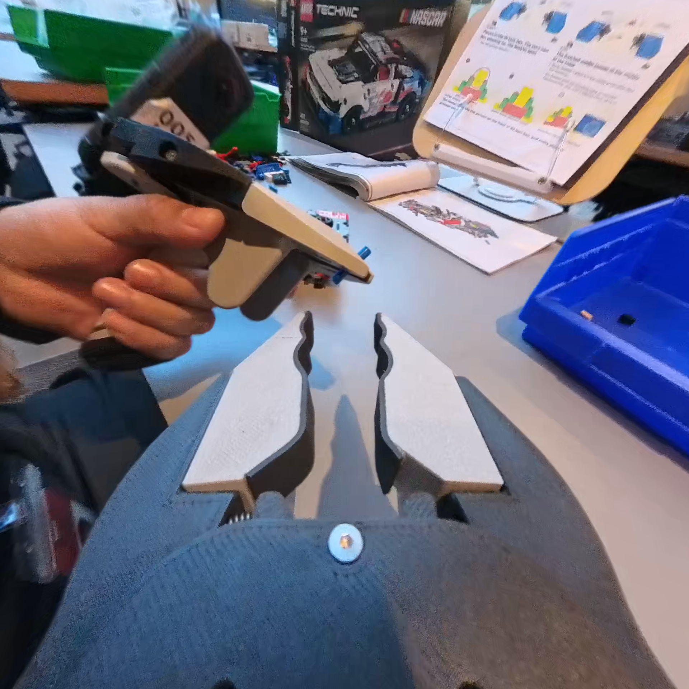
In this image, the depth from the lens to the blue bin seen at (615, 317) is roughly 33.0cm.
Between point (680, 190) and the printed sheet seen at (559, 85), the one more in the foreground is the printed sheet seen at (559, 85).
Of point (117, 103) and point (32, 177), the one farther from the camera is point (32, 177).
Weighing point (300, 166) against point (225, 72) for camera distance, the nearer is point (225, 72).
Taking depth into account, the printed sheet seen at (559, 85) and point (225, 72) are 52.4cm apart.
